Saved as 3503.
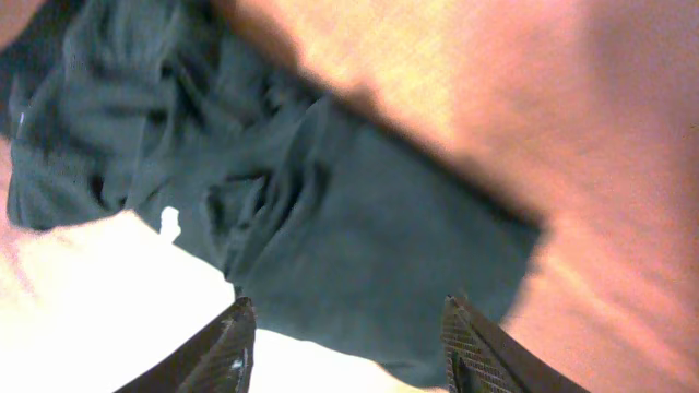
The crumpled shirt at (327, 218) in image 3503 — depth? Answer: 0.209 m
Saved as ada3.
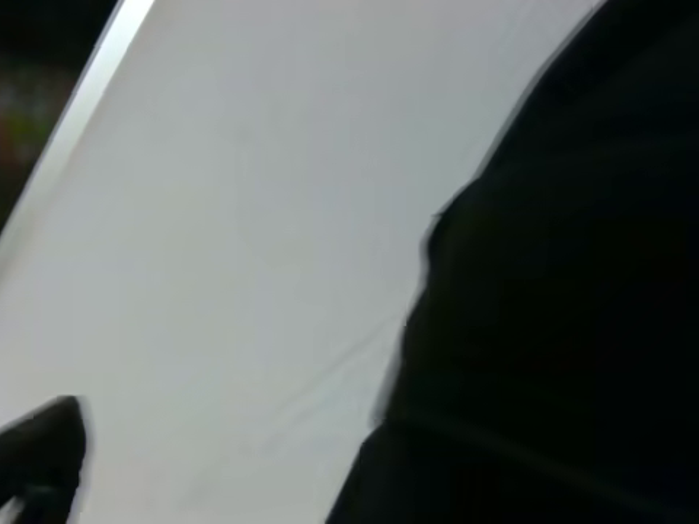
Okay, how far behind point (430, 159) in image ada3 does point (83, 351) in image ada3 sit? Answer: 0.079 m
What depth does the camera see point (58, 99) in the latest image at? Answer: 1.672 m
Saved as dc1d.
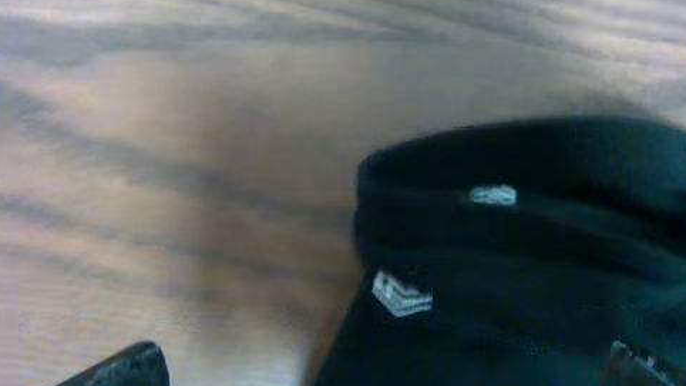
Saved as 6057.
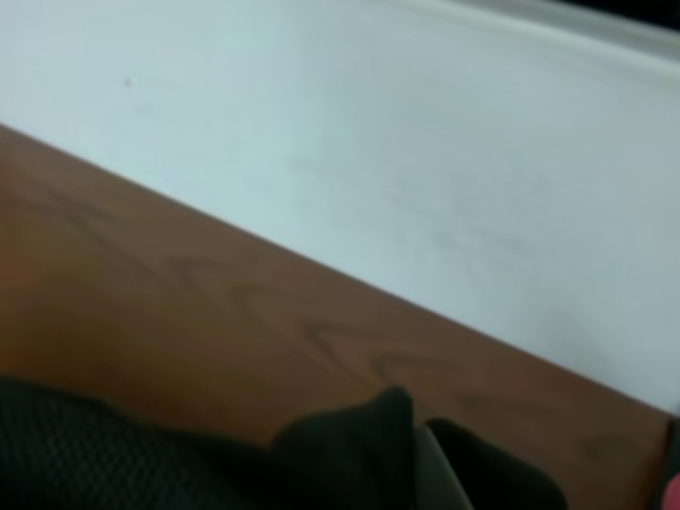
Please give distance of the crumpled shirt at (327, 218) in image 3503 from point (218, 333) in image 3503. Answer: 0.137 m
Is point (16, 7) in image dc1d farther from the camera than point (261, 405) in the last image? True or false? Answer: false
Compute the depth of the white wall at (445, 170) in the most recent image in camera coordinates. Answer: 0.618 m
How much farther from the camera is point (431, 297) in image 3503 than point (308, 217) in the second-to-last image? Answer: 0.050 m
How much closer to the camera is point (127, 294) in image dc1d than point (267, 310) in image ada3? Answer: 0.128 m
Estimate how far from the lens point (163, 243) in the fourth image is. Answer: 0.818 m
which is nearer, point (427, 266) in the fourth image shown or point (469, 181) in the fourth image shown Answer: point (469, 181) in the fourth image shown
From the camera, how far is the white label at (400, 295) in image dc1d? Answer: 0.134 m
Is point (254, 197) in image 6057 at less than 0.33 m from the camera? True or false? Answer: false
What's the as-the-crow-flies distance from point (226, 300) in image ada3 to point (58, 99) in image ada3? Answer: 1.832 m
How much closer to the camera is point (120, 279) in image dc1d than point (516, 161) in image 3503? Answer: 0.081 m
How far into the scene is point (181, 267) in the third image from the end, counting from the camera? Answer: 0.275 m
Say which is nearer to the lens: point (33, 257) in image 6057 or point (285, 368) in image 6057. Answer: point (285, 368) in image 6057
